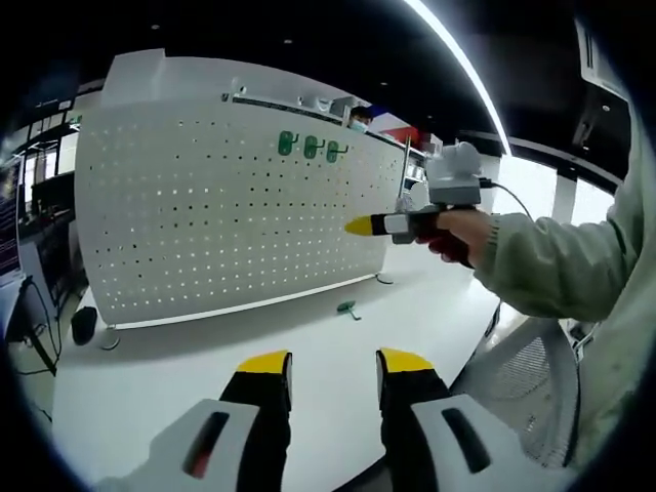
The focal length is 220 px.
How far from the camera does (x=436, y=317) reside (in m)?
0.453

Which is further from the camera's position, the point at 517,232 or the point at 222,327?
the point at 222,327

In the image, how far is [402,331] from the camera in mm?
397

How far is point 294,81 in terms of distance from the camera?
2.375 metres

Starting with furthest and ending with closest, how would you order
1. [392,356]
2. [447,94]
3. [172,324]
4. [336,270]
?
[447,94]
[336,270]
[172,324]
[392,356]

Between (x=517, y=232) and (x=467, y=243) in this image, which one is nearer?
(x=517, y=232)

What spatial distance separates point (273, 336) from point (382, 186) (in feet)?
1.388

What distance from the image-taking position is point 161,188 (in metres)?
0.235

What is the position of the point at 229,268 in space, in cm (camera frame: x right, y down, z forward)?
(-17.9, 3.0, 35.0)

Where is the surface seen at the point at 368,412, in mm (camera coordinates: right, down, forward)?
(48, 210, 222)

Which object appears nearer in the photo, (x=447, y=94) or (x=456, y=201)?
(x=456, y=201)

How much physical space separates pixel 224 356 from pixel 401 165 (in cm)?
58.8

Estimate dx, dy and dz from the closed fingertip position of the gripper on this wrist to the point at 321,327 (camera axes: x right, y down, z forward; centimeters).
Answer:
(-1.6, 9.2, 26.2)

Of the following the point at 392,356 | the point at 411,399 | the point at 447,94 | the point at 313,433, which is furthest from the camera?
the point at 447,94

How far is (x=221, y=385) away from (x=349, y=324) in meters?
0.260

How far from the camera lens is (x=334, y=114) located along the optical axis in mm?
2558

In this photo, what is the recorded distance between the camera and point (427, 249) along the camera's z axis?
100.2cm

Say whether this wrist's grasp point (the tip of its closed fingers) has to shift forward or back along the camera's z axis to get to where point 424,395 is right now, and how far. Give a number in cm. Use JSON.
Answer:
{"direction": "back", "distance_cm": 6.1}

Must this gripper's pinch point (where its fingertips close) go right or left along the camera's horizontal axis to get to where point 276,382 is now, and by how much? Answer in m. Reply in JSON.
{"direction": "left", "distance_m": 0.019}

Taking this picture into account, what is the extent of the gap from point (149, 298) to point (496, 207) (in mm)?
6029

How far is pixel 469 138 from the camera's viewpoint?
4.010 m

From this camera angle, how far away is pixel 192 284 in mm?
314

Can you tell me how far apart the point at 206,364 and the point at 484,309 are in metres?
0.676

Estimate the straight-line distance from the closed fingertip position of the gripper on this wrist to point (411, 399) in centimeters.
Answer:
7.0

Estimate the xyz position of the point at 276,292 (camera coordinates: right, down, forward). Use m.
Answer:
(-0.114, 0.086, 0.433)

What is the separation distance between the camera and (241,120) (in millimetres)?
271

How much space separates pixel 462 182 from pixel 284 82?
125.67 inches
